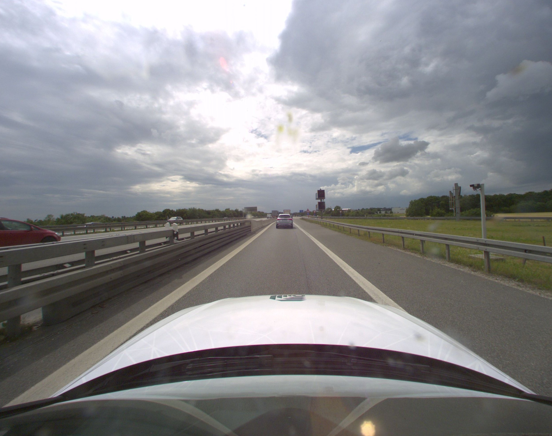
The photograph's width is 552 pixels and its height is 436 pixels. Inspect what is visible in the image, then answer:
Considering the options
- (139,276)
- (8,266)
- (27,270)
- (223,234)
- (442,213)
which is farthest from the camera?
(442,213)

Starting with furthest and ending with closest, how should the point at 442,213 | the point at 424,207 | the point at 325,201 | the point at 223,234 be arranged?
the point at 424,207 → the point at 442,213 → the point at 325,201 → the point at 223,234

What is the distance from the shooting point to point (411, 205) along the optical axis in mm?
62016

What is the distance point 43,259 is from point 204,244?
6042mm

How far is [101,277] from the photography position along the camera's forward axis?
3670 millimetres

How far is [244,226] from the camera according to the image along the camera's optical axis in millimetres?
15667

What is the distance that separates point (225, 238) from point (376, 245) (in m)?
7.34

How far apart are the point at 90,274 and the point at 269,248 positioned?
22.3ft

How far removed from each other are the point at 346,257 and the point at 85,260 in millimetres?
6747

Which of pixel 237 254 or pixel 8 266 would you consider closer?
pixel 8 266

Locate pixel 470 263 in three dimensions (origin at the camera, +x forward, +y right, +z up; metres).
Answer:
(6.18, 5.75, -1.32)

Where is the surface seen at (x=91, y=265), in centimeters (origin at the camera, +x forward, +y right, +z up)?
(392, -321, -81)

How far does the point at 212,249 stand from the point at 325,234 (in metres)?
9.33

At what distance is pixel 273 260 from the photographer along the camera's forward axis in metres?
7.11

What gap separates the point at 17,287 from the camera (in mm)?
2766

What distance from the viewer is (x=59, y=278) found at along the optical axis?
2999mm

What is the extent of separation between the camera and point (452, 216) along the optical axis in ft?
143

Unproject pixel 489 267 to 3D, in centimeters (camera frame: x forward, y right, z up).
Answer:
(572, 584, -133)

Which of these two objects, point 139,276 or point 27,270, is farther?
point 139,276

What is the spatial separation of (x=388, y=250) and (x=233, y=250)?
6.41 meters

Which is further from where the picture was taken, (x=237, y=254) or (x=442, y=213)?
(x=442, y=213)

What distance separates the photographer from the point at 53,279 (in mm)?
3158

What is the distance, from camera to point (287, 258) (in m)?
7.51
